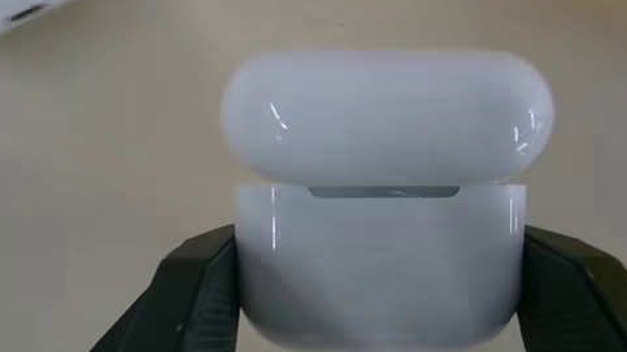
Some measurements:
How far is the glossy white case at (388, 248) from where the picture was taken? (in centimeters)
8.3
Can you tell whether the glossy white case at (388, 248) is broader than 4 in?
no
